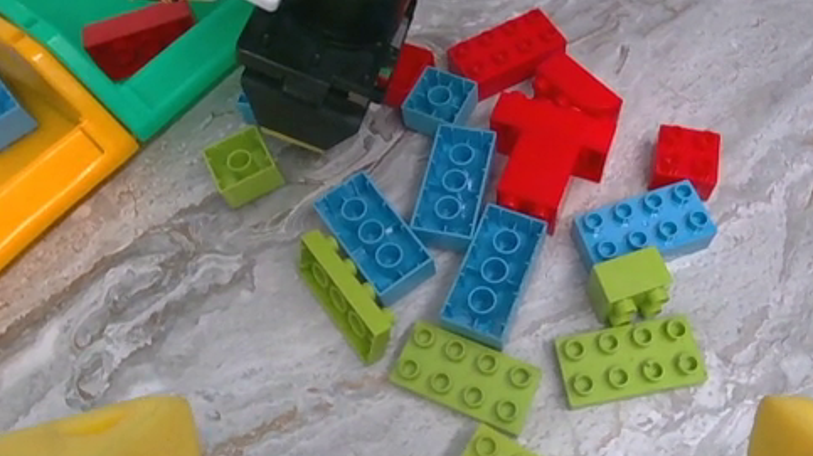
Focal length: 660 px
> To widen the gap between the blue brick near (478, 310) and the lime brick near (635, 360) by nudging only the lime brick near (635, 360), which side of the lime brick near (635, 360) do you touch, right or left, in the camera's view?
left
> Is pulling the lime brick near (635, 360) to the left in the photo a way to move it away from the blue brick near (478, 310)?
no
